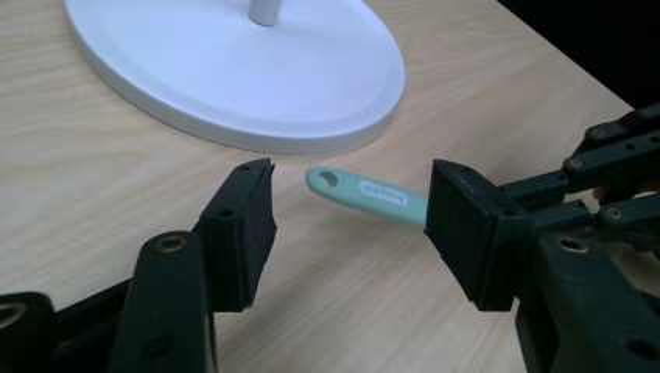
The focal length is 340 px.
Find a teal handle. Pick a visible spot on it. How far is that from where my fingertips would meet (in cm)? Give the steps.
Where the fingertips would meet: pixel (360, 192), depth: about 11.2 cm
Teal handle: pixel (351, 190), depth: about 13.7 cm
Ahead = object depth - fingertip depth = 13.7 - 11.2 = 2.5 cm
Right of the fingertips: about -0.1 cm
Down from the fingertips: about 0.0 cm
Distance = sqrt(ahead^2 + right^2 + down^2) = sqrt(2.5^2 + (-0.1)^2 + 0.0^2) = 2.5 cm
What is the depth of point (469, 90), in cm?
28.9
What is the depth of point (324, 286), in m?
0.14
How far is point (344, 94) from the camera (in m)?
0.21
